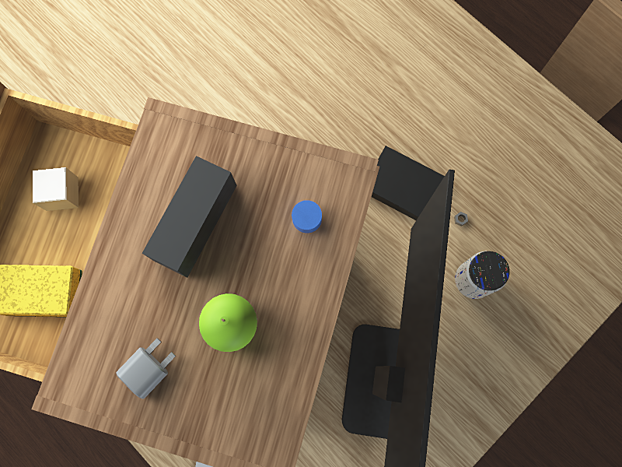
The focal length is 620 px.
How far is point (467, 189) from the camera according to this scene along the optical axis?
135.0 centimetres

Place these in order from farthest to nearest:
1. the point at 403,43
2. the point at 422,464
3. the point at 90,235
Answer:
the point at 403,43 → the point at 90,235 → the point at 422,464

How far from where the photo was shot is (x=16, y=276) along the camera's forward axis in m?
0.78

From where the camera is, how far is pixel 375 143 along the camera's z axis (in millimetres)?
1377

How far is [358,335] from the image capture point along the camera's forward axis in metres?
1.28

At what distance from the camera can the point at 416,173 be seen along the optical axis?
1.32 m

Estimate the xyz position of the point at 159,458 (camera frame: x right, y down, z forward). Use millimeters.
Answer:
(-304, 453, 1240)

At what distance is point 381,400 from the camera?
1248 mm

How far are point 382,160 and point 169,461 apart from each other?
0.76 meters

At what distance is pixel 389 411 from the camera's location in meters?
1.24

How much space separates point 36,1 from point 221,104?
1.718ft

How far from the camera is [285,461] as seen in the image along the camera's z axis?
0.64 metres

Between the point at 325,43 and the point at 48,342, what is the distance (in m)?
0.94

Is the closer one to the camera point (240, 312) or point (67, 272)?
point (240, 312)

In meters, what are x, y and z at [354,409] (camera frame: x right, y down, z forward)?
(0.087, 0.354, 1.245)

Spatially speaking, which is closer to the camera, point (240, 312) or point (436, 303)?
point (240, 312)

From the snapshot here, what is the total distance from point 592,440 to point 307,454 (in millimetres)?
1180

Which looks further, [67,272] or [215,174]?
[67,272]

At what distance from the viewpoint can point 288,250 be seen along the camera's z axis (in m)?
0.69

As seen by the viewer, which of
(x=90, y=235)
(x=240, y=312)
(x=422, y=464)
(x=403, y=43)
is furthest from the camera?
(x=403, y=43)

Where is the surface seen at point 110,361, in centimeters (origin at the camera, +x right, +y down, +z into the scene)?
(-21.7, 13.9, 66.9)

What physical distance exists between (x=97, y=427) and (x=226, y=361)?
0.15 metres

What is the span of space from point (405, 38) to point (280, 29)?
29.3cm
